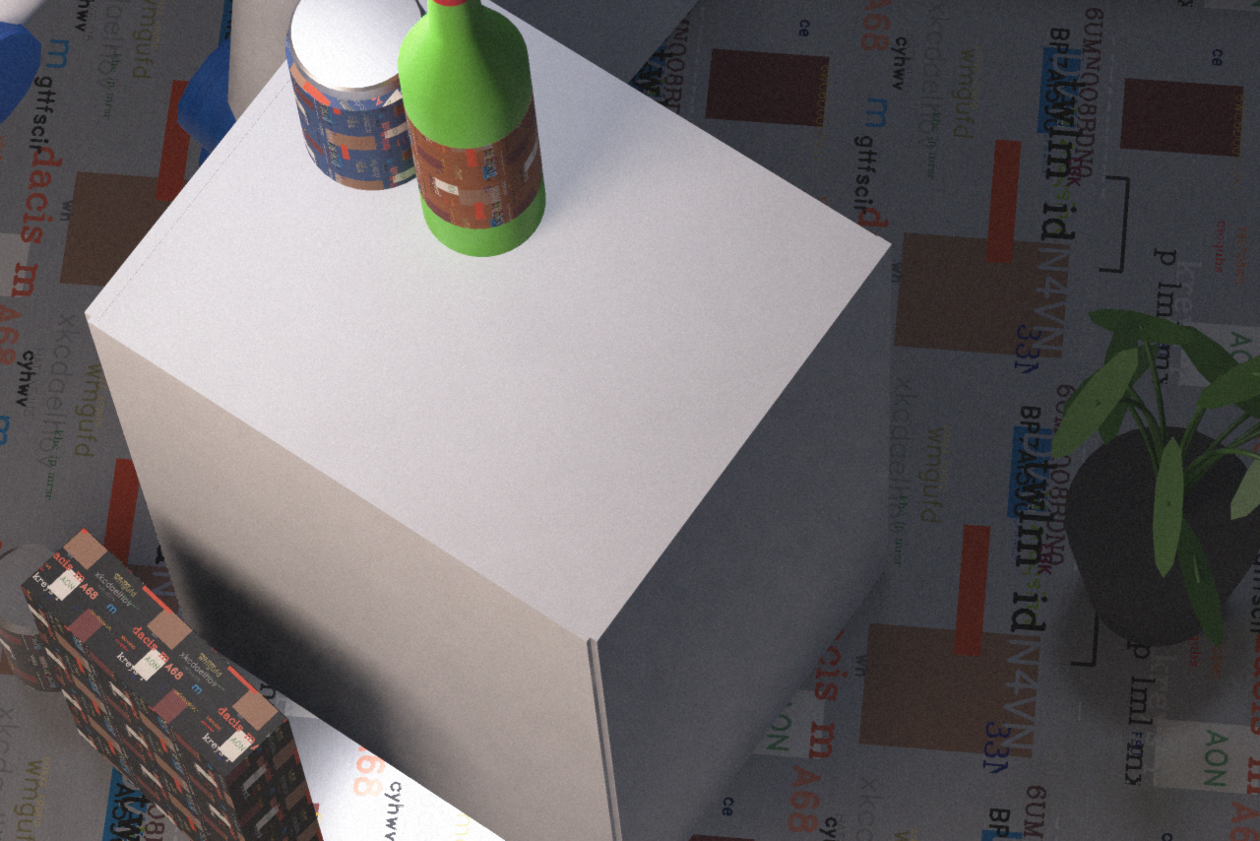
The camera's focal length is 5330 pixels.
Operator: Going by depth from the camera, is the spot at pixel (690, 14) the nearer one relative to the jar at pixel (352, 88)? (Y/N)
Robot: N
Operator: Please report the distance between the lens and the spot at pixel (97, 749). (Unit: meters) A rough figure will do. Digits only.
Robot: 3.7
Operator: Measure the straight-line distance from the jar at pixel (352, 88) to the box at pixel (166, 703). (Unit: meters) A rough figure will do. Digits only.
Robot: 0.5
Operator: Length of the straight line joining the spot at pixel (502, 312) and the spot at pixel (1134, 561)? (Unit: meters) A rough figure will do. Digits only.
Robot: 0.6
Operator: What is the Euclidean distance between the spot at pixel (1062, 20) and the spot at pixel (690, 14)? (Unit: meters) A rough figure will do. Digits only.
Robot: 0.3
